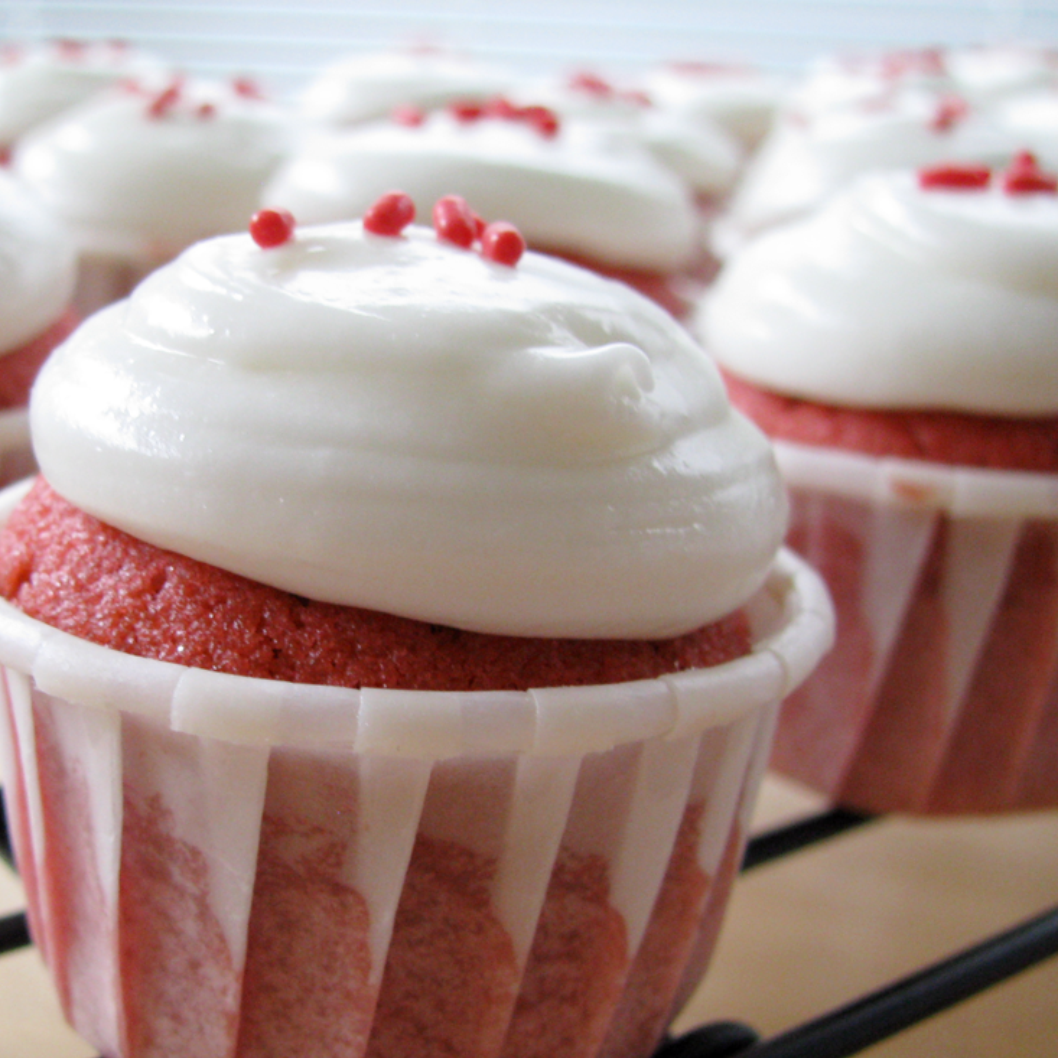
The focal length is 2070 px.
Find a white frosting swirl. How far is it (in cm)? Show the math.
Position in the image: (414, 435)
Endpoints: (45, 367), (784, 503)
Apparent size = sqrt((784 - 45)**2 + (503 - 367)**2) = 751 px
Real size ~ 4.1 cm
Depth = focal length * real size / apparent size = 2070 * 4.1 / 751 = 11.3 cm
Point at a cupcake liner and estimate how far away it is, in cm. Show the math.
Position in the image: (374, 866)
Endpoints: (15, 846), (728, 881)
Apparent size = sqrt((728 - 15)**2 + (881 - 846)**2) = 714 px
Real size ~ 4.1 cm
Depth = focal length * real size / apparent size = 2070 * 4.1 / 714 = 11.9 cm
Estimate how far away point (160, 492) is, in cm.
11.4
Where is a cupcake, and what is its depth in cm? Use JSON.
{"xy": [381, 674], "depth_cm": 11.3}
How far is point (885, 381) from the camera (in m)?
0.151
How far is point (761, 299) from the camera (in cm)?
16.1
